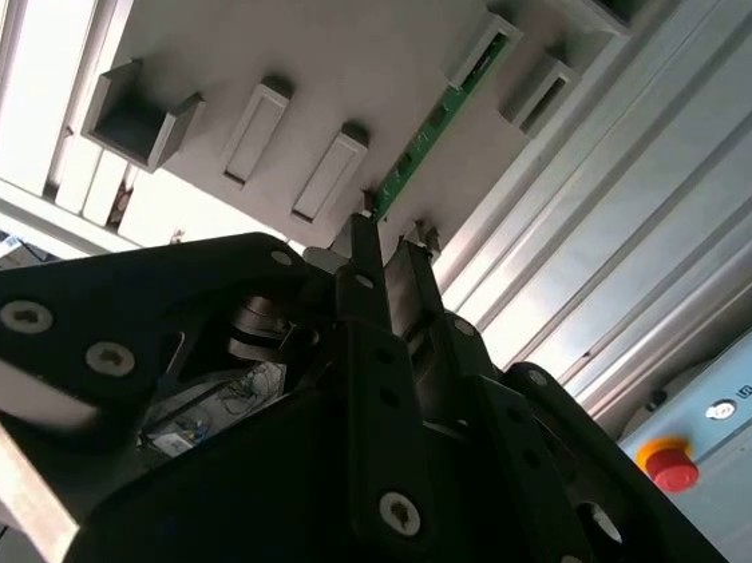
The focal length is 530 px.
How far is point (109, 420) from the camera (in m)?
0.068
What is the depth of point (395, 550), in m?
0.061
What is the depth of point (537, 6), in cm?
25.0
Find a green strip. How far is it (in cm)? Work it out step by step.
Location: (452, 98)
Opposite edges: (375, 209), (500, 34)
Apparent size = sqrt((500 - 375)**2 + (209 - 34)**2) = 215 px
True size ~ 10.4 cm
Depth = focal length * true size / apparent size = 530 * 10.4 / 215 = 25.6 cm
